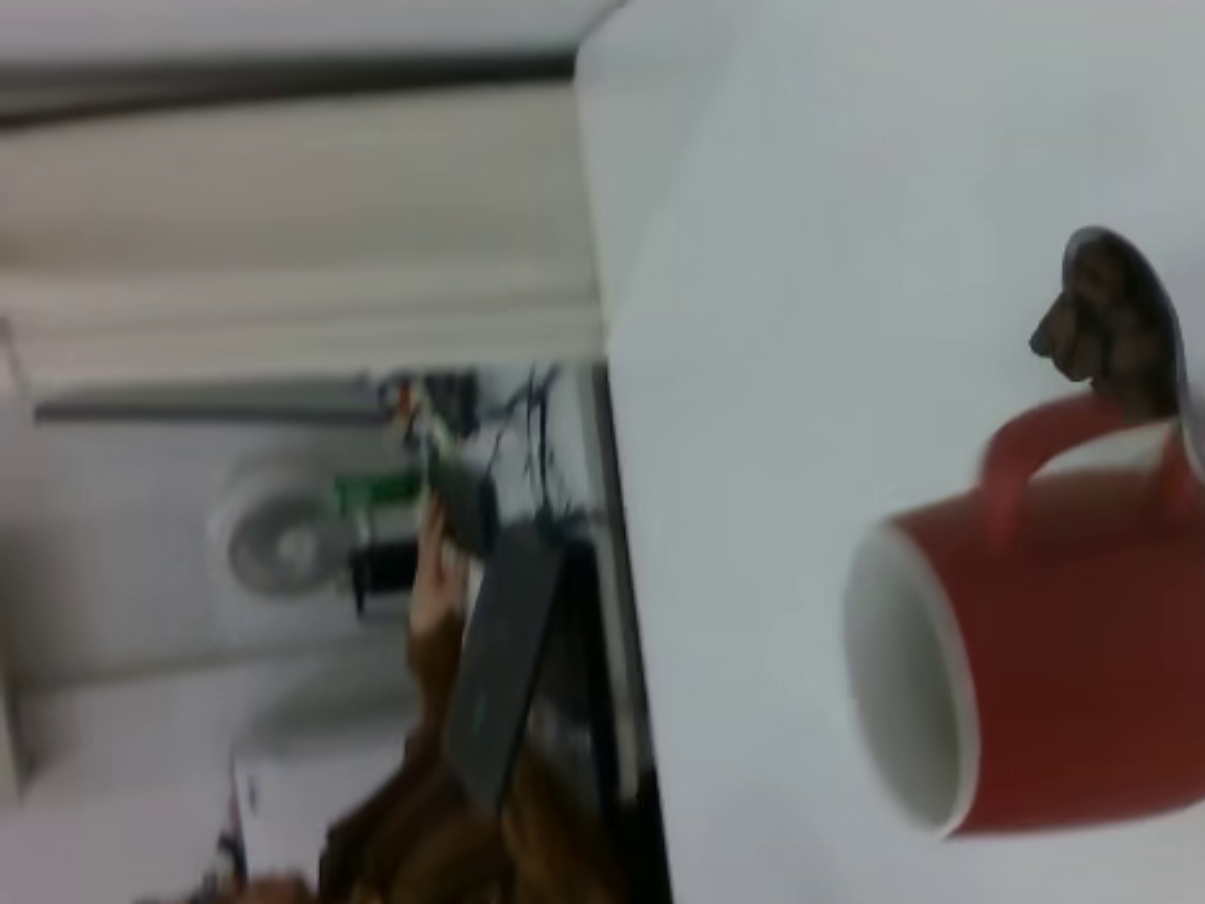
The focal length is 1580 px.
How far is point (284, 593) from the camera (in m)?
2.857
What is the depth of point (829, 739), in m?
0.694
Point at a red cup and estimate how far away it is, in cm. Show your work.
Pixel: (1053, 674)
Edges: (1004, 428), (1083, 822)
Apparent size = √((1083 − 1004)² + (822 − 428)²) = 402 px
Physical size ≈ 9.7 cm
Distance = focal length × physical size ÷ apparent size = 1580 × 9.7 ÷ 402 = 38.1 cm
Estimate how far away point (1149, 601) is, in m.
0.368
